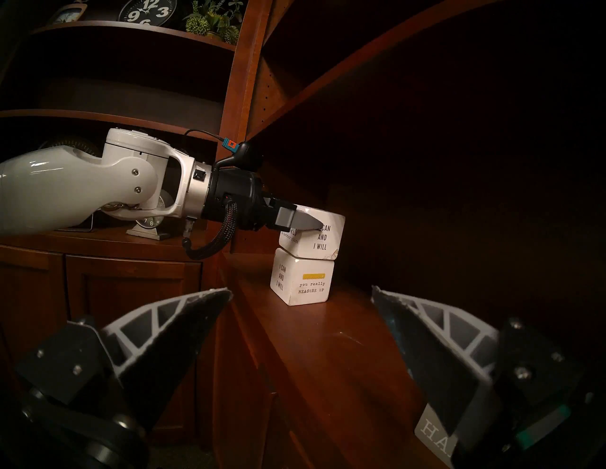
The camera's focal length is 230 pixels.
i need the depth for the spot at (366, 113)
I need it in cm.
In camera coordinates, the spot at (366, 113) has a depth of 28.3 centimeters.
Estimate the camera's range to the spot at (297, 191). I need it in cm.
The camera is separated from the spot at (297, 191) by 67.3 centimeters.
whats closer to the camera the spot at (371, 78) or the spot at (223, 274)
The spot at (371, 78) and the spot at (223, 274) differ in depth, and the closer of them is the spot at (371, 78).
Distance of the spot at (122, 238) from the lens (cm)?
The depth of the spot at (122, 238) is 55.4 centimeters.
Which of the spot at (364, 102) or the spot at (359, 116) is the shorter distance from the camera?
From the camera's viewpoint, the closer of the spot at (364, 102) and the spot at (359, 116) is the spot at (364, 102).
